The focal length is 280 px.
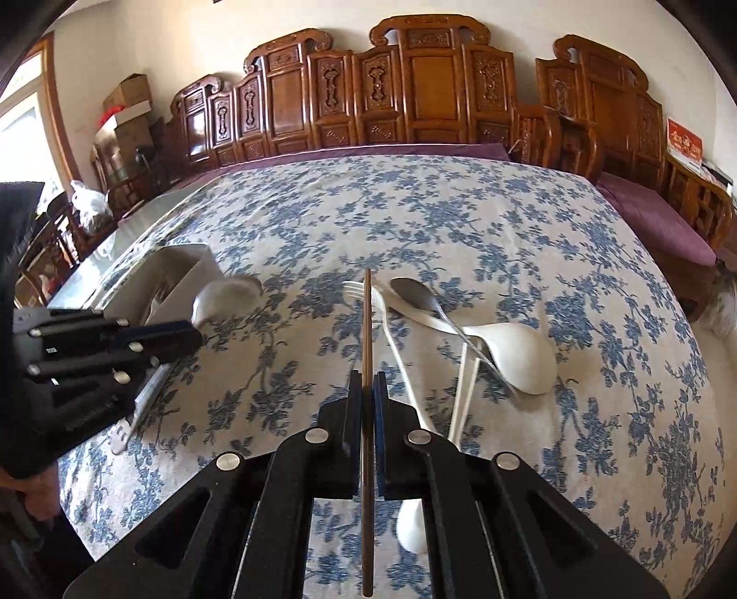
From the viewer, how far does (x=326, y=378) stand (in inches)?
7.84

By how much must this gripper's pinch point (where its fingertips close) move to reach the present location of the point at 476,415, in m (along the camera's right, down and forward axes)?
(0.069, 0.031, 0.035)

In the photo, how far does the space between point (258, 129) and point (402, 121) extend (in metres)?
0.764

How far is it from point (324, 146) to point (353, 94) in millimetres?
291

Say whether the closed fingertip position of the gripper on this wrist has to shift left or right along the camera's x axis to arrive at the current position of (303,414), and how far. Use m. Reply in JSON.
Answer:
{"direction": "left", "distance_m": 0.044}

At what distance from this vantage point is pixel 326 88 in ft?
3.292

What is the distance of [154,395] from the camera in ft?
0.639

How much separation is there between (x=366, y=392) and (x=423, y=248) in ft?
0.712

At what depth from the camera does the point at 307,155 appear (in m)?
1.098

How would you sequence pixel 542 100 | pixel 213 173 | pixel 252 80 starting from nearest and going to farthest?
pixel 542 100
pixel 252 80
pixel 213 173

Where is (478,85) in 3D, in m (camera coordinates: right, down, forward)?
(0.456, -0.922, 0.819)

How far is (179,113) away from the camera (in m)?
1.220

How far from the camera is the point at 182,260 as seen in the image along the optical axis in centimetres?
30.0

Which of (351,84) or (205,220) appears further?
(351,84)

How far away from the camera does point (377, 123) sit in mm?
1046

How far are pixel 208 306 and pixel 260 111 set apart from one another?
1.491 m

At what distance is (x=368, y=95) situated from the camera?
0.981 m

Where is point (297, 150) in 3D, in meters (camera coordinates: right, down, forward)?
(-0.344, -0.795, 1.216)

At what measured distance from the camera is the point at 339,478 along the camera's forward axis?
66mm

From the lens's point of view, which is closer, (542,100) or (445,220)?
(445,220)

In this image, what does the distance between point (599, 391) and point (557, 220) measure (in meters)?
0.263

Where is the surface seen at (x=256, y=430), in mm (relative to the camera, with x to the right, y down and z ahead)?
(-77, 83, 175)

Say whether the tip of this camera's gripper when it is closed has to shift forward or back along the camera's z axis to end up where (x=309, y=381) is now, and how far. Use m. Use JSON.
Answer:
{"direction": "forward", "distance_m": 0.070}

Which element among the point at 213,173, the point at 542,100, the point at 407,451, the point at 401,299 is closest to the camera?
the point at 407,451

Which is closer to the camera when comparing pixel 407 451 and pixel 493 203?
pixel 407 451

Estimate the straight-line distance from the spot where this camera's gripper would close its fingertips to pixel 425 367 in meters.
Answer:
0.078

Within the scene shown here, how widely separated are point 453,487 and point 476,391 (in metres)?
0.130
